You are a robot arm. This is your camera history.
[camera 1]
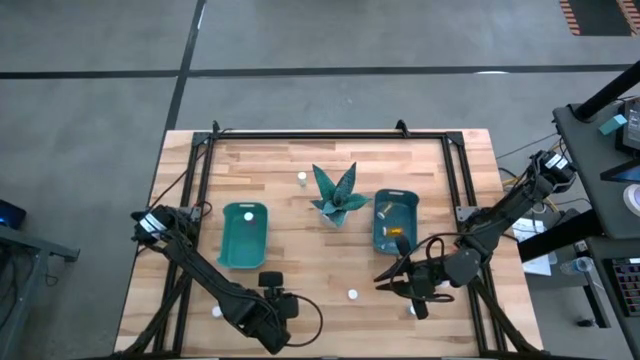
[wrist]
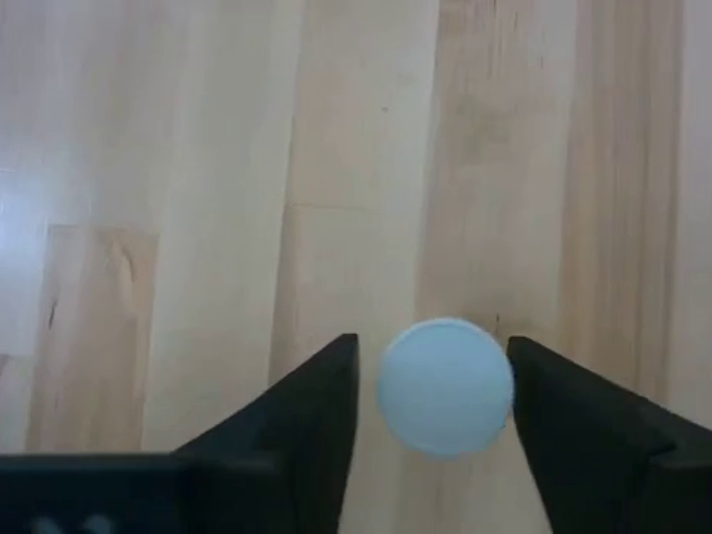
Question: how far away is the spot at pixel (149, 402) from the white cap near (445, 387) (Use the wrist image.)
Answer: My estimate is 118 mm.

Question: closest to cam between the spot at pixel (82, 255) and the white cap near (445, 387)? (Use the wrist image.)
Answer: Closer: the white cap near (445, 387)

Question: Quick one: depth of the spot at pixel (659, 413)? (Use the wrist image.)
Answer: I'd say 66 mm.

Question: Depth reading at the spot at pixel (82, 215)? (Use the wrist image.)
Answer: It's about 176 mm away.

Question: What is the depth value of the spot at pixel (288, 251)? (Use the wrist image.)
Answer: The camera is 161 mm from the spot at pixel (288, 251).

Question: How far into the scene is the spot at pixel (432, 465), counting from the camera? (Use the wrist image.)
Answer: The depth is 149 mm.

